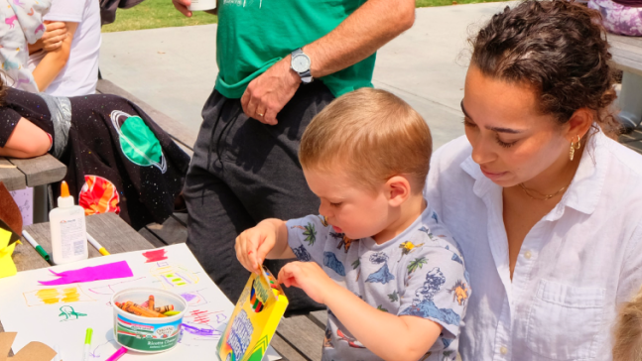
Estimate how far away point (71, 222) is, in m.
2.135
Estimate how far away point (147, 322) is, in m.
1.729
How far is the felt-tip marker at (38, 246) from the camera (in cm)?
224.4
